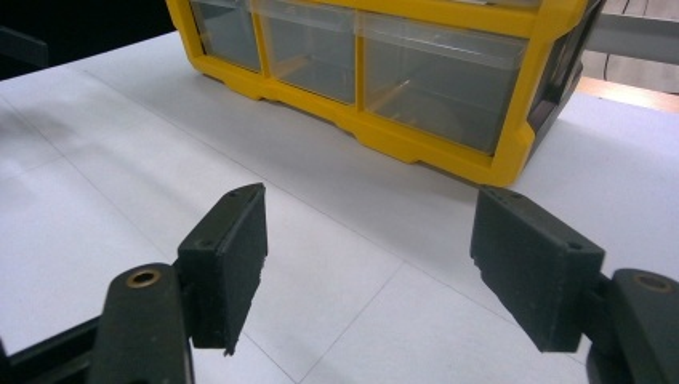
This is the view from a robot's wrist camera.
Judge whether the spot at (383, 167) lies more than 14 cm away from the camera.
Yes
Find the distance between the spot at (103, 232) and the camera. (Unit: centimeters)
24.2 cm
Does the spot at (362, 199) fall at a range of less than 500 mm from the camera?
Yes
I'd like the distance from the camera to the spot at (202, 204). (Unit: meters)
0.260 m
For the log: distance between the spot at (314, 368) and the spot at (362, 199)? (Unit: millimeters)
122 mm
